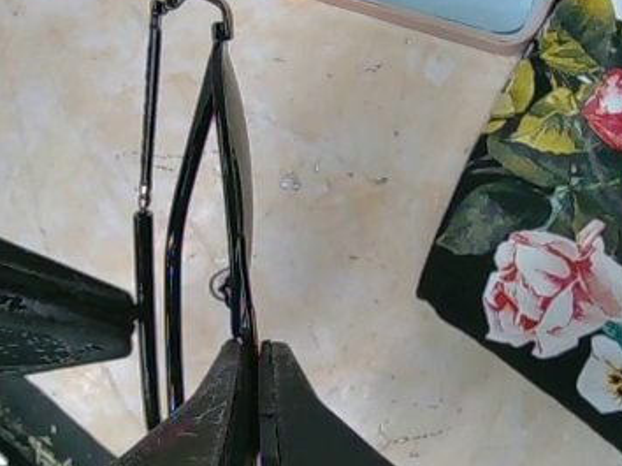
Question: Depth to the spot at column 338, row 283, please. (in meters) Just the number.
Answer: 0.321

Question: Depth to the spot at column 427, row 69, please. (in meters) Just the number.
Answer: 0.323

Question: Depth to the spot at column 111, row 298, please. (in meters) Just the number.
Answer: 0.144

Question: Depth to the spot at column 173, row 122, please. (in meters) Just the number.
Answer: 0.355

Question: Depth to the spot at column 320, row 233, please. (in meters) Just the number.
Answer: 0.326

